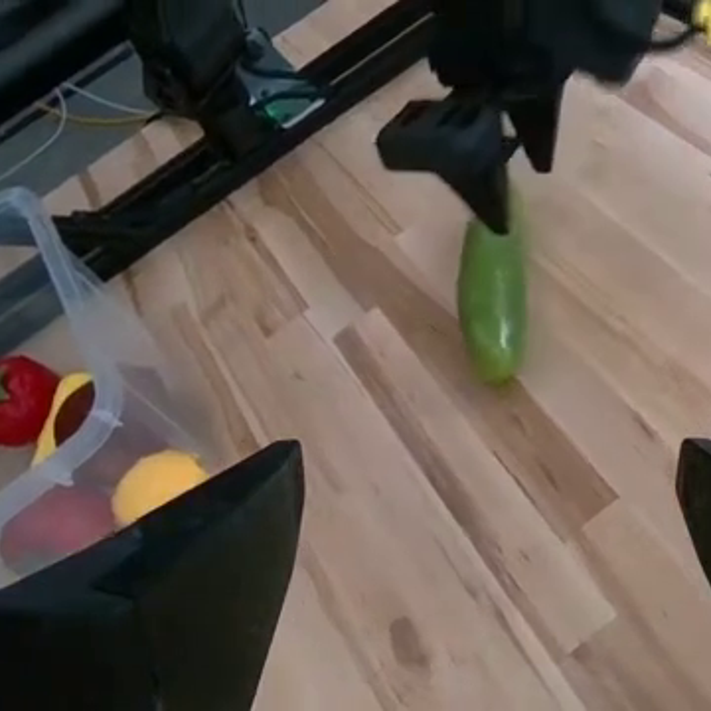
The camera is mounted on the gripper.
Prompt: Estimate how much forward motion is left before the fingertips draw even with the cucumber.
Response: Close to 30.7 centimetres.

